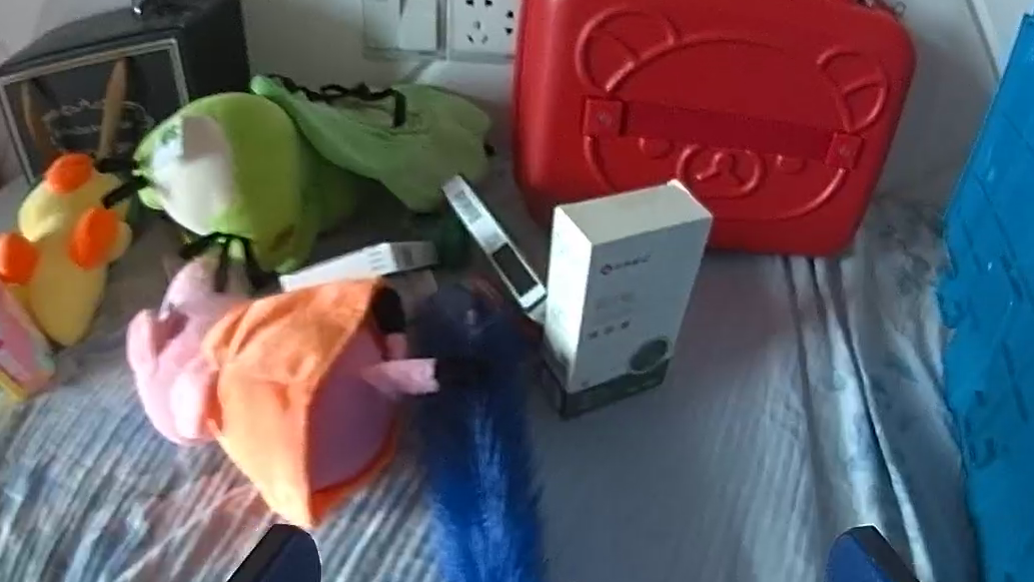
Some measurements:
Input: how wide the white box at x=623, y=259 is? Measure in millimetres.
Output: 81 mm
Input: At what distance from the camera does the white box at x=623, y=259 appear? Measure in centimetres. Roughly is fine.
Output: 29 cm
